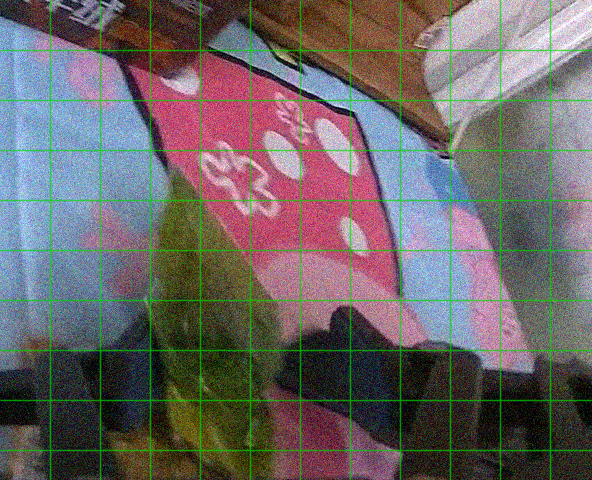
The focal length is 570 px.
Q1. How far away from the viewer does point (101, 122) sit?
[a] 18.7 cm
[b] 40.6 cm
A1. [a]

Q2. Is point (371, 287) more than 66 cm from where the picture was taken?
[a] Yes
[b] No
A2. [b]

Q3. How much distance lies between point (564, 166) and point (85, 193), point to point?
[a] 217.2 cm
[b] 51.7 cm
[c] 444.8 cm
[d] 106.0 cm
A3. [b]

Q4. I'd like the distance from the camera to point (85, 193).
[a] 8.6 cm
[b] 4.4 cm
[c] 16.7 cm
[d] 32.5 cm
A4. [c]

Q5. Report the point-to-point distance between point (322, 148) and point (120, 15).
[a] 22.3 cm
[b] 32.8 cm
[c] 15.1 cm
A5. [c]

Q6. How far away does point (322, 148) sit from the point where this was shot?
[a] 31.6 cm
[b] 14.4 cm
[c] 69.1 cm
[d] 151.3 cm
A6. [a]

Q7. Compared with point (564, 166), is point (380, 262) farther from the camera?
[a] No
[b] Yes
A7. [a]

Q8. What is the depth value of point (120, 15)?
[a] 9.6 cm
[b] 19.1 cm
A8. [b]

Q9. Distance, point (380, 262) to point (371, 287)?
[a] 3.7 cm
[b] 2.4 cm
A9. [b]

